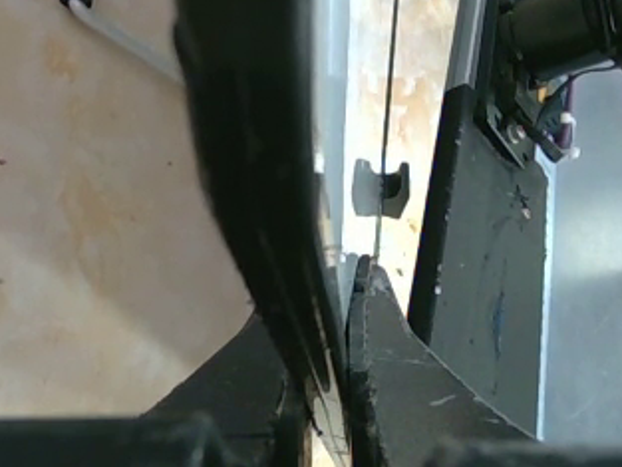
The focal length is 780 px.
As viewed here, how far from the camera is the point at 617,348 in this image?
588mm

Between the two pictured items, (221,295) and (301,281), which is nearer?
(301,281)

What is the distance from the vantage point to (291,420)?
0.263ft

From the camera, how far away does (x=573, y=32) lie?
1.607 feet

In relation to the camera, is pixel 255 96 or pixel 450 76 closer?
pixel 255 96

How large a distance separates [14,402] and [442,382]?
15.5 cm

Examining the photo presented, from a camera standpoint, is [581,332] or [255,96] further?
[581,332]

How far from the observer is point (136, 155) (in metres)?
0.26

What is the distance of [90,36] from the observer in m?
0.25

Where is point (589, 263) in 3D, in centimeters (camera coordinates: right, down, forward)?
(20.9, 2.2, 58.1)

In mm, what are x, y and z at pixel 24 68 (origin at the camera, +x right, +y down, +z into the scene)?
(-85, -49, 230)

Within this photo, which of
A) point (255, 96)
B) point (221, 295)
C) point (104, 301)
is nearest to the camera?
point (255, 96)

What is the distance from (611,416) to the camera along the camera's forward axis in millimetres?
553

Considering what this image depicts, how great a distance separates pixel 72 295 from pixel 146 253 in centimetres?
3.2

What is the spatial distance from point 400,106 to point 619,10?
156mm

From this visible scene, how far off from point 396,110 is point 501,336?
145mm

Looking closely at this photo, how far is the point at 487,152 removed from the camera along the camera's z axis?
47.8 cm

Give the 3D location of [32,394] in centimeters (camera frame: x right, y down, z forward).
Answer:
(-7.6, 4.4, 21.5)

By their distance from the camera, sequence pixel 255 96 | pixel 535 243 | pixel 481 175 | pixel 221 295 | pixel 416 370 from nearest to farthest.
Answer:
pixel 255 96, pixel 416 370, pixel 221 295, pixel 481 175, pixel 535 243

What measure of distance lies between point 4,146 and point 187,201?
7.0 cm

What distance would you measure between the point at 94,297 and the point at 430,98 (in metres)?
0.27

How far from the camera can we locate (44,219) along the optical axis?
0.23m

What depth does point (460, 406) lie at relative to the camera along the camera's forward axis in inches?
3.21
